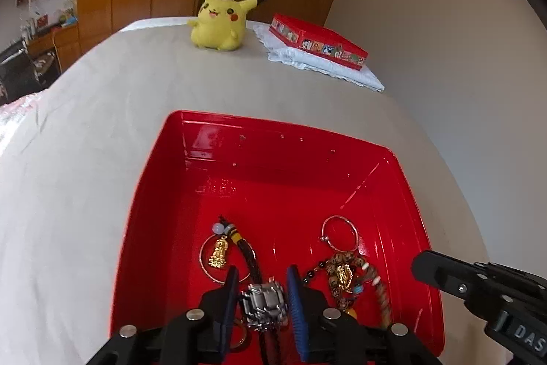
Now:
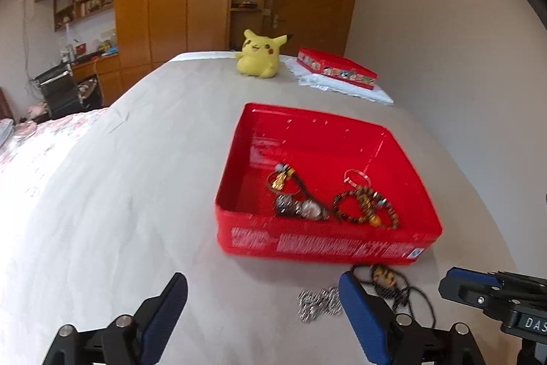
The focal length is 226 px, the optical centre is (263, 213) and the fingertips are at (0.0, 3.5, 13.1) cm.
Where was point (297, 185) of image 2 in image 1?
[244, 261]
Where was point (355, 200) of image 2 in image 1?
[330, 281]
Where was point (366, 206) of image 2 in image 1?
[342, 294]
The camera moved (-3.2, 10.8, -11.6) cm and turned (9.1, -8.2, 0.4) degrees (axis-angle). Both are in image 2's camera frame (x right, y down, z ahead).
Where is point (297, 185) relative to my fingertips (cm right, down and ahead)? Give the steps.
In image 1: (244, 261)
Lens distortion: small
Without the rotation = (244, 261) rotated by (-9.1, 8.2, -0.4) degrees = (277, 300)
Parallax in y = 300 - 185 = 115 px
Pixels from centre = 300 - 213 = 87 px
Depth = (focal length × move down - pixels from centre × move ahead) / parallax = (226 × 10.8 - 87 × (-11.6)) / 115 = (2440.8 - (-1009.2)) / 115 = 3450 / 115 = 30.0 cm
Right of the camera = (x - centre x) × depth / focal length = (297 - 263) × 30.0 / 226 = 4.5 cm
Down from the camera = (y - centre y) × depth / focal length = (185 - 213) × 30.0 / 226 = -3.7 cm
Offset = (right, down, depth) - fingertips = (4.5, -3.7, 30.0) - (0.0, 3.5, 13.1) = (4.5, -7.2, 16.9) cm
Between the fingers? no
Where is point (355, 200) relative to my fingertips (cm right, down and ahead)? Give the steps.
In image 1: (330, 281)
Lens distortion: small
Without the rotation = (330, 281) rotated by (-9.1, 8.2, -0.4) degrees = (374, 327)
Parallax in y = 327 - 200 = 127 px
Pixels from centre = 327 - 213 = 114 px
Depth = (focal length × move down - pixels from centre × move ahead) / parallax = (226 × 10.8 - 114 × (-11.6)) / 127 = (2440.8 - (-1322.4)) / 127 = 3763.2 / 127 = 29.6 cm
Right of the camera ≈ 12.9 cm
Down from the camera ≈ -1.8 cm
Offset = (right, down, depth) - fingertips = (12.9, -1.8, 29.6) - (0.0, 3.5, 13.1) = (12.9, -5.3, 16.5) cm
Between the fingers? no
